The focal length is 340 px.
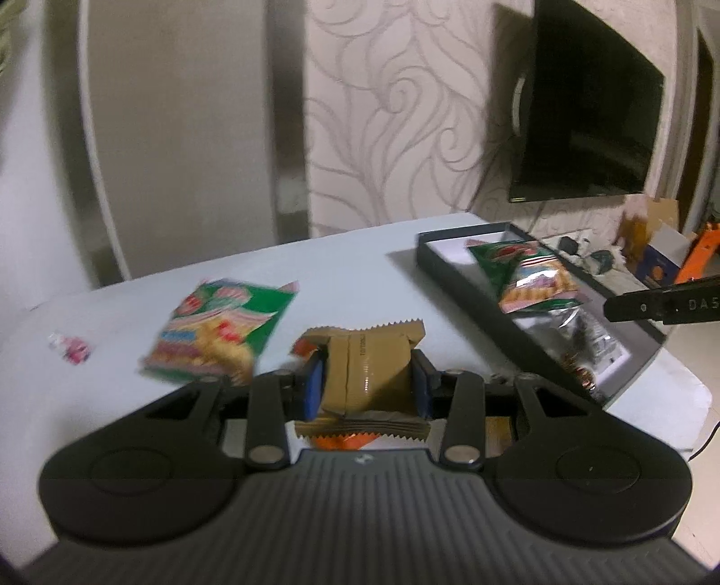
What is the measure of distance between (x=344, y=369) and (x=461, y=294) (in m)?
0.248

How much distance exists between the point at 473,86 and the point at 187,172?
0.566 m

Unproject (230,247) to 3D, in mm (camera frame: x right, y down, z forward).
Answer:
(-220, -51, 513)

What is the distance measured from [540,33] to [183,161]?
702 millimetres

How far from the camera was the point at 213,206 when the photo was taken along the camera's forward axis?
0.468 metres

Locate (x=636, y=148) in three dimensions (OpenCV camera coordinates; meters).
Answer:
(0.955, -0.458, 0.825)

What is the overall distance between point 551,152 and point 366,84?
45.9 centimetres

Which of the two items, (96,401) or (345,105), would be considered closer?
(96,401)

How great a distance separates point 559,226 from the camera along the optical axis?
950 millimetres

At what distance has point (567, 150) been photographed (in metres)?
0.677

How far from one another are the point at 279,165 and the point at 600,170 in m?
0.903

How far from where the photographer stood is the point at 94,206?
37.0 centimetres

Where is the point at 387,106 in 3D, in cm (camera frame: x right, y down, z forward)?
(4.0, -31.0, 54.7)

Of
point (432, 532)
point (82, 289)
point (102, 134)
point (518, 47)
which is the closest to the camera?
point (432, 532)

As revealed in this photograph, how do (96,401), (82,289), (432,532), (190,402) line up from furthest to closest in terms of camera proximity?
(82,289) > (96,401) > (190,402) > (432,532)

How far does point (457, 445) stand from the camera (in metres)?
0.063

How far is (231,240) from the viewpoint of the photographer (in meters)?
0.508

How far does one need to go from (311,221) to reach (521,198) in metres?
0.473

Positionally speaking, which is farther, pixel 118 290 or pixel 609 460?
pixel 118 290

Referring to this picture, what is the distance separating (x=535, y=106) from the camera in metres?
0.570

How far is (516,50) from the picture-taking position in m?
0.570

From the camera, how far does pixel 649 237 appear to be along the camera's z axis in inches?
40.74

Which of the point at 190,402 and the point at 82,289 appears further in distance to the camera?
the point at 82,289
